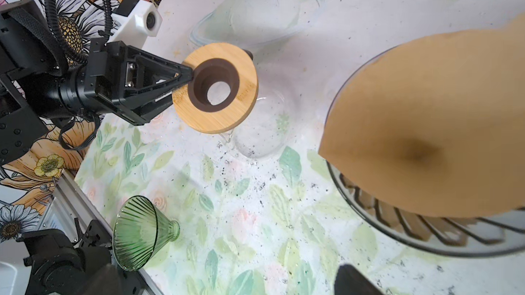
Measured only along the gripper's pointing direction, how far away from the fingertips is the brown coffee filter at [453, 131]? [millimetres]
around 75mm
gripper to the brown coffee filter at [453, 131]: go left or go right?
right
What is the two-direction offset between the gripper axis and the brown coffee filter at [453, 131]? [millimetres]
right: 143mm and up: 23mm
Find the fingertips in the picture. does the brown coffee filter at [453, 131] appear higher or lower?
higher
